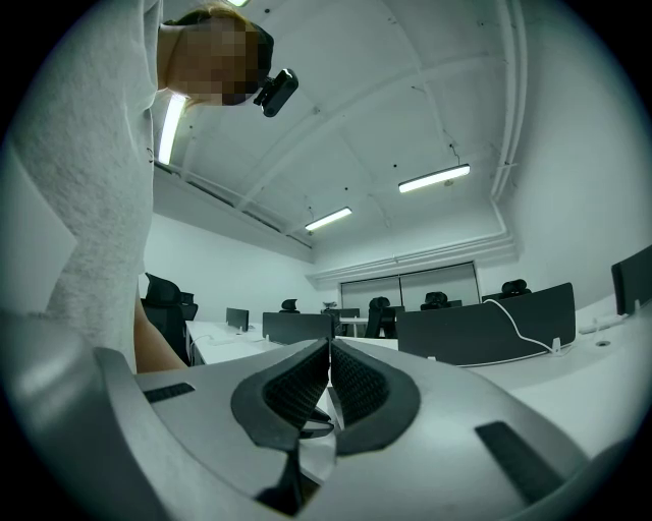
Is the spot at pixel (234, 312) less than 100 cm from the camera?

no

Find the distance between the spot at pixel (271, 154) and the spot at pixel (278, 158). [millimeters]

~140 mm

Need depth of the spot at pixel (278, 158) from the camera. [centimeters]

Looks like 229.6 cm.

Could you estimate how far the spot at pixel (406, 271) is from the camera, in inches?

Roughly 134.8 in from the viewpoint.

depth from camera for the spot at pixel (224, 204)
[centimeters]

I'd say 305.6 cm.

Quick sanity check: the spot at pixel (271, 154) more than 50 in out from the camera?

yes

